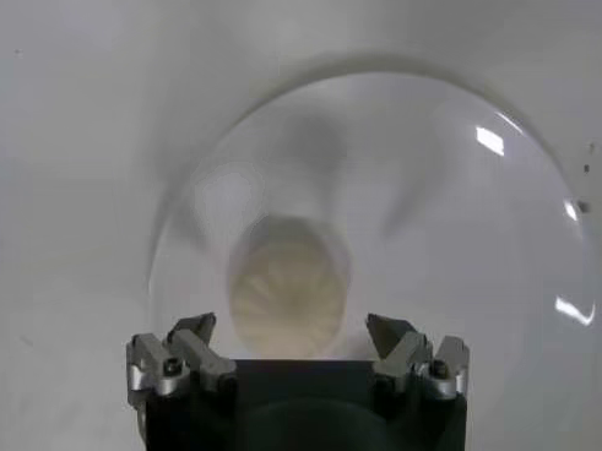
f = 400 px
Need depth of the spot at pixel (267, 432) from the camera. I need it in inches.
Somewhere near 4.8 in.

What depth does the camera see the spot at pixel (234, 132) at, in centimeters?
25.8 cm.

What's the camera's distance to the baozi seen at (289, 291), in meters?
That's 0.288 m.

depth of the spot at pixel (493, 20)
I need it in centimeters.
Somewhere near 30.8 cm.

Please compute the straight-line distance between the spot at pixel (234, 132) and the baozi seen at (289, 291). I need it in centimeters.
roughly 11.6 cm

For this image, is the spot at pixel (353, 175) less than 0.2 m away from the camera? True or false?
false

